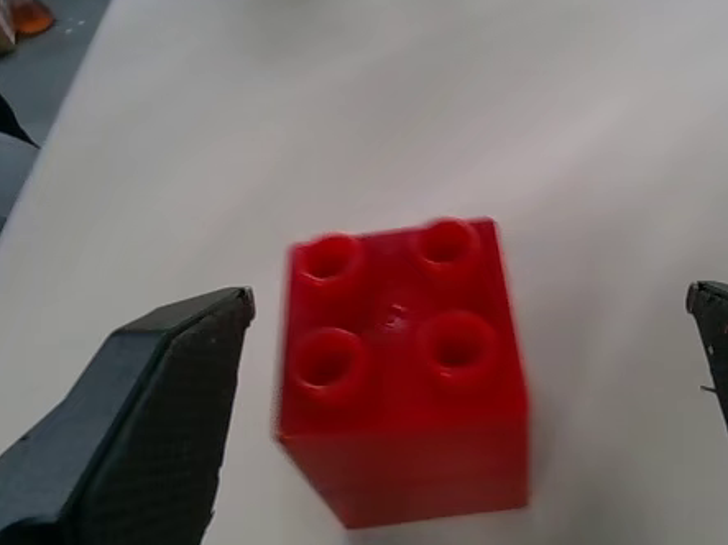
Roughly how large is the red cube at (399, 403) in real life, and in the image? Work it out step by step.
True size ≈ 5.0 cm
Edge pixels: (378, 234), (414, 519)
Size in pixels = √((414 - 378)² + (519 - 234)²) = 287 px
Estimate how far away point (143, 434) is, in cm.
6.4
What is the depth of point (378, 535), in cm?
11.6
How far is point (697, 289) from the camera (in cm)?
10.1
